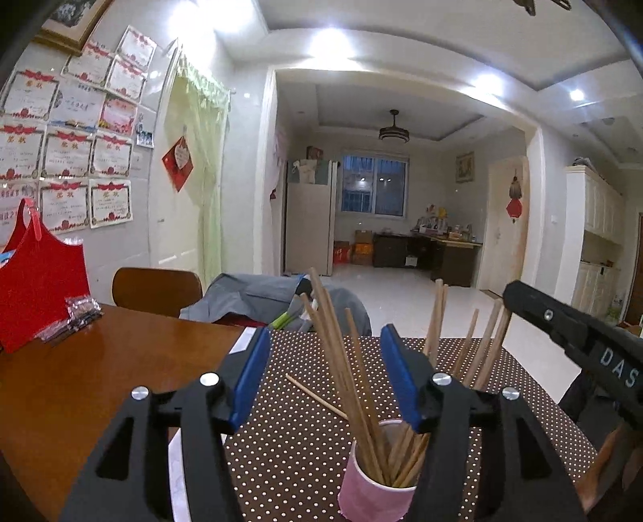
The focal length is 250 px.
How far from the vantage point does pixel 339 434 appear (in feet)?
0.913

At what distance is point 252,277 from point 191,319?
0.714ft

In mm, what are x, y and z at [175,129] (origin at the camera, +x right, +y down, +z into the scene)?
(-1005, -942, 1263)

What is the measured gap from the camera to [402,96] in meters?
2.597

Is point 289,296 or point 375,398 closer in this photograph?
point 375,398

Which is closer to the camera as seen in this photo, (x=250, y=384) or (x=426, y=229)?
(x=250, y=384)

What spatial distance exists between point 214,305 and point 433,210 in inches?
194.02

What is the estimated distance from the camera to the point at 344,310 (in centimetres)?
64.3

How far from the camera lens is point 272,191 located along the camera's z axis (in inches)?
98.68

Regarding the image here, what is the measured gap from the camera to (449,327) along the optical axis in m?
2.159

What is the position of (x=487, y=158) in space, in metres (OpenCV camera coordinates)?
(2.656, -1.790, 3.077)

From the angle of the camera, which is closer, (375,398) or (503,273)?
(375,398)

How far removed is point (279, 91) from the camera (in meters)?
2.467

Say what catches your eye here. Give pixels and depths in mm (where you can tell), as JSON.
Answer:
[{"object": "small plastic packet", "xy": [76, 315]}, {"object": "wooden table", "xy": [100, 381]}, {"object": "pink paper cup", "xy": [375, 492]}, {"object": "wooden chair", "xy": [157, 289], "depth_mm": 713}, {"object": "grey garment", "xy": [257, 297], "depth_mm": 669}, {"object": "red bag", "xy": [36, 281]}]

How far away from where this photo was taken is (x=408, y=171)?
176.33 inches

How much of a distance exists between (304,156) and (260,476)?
4.258 meters

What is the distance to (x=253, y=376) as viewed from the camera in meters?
0.088

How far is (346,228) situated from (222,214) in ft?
9.951
